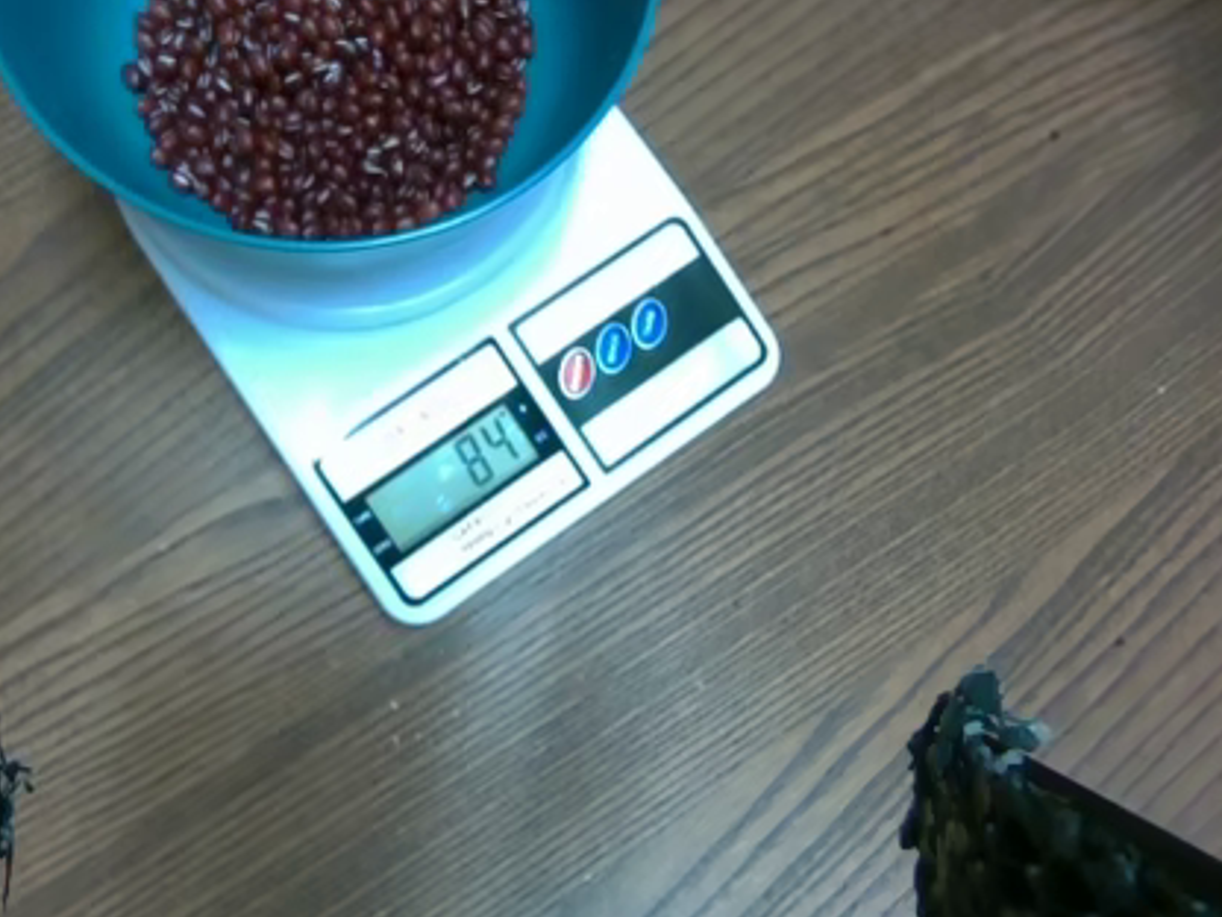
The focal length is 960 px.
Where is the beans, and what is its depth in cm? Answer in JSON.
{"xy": [336, 63], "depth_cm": 27.4}
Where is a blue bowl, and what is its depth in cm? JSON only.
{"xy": [33, 33], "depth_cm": 23.5}
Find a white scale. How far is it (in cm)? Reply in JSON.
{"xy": [274, 342], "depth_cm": 28.9}
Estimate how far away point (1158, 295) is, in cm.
33.8
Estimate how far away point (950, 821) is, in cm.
9.2
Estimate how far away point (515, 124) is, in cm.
28.4
